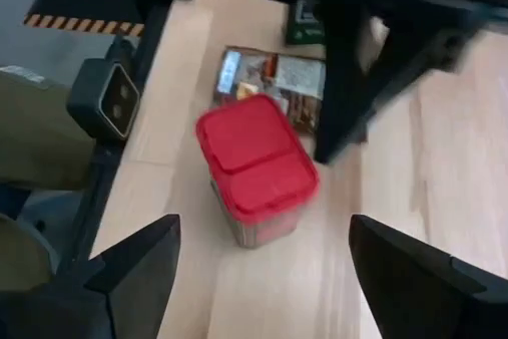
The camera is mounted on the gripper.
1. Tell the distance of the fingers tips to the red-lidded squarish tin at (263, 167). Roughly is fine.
5 centimeters from the fingertips.
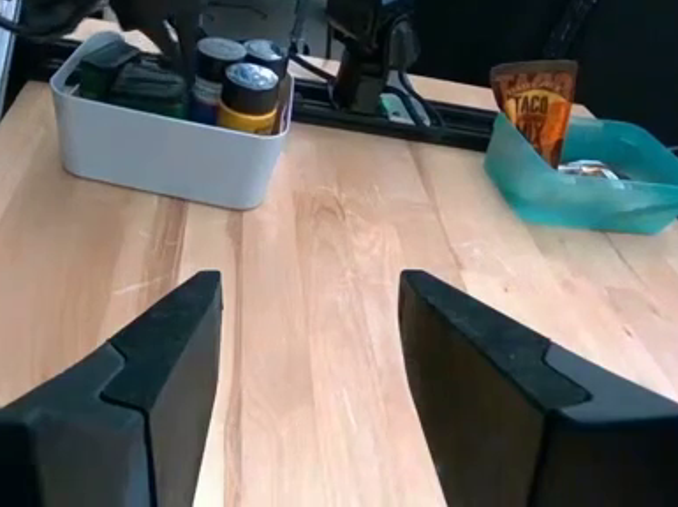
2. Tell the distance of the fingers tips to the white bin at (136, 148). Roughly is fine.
37 centimeters from the fingertips.
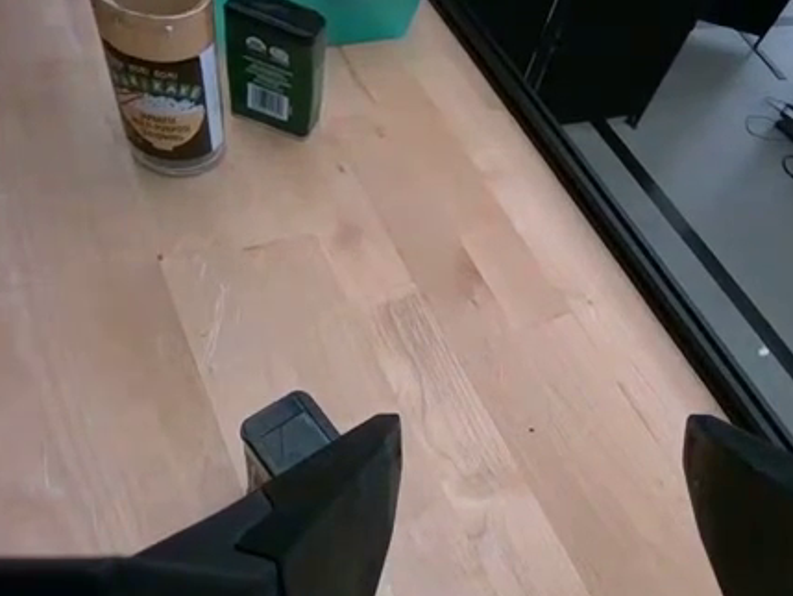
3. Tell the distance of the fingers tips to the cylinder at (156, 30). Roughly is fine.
32 centimeters from the fingertips.
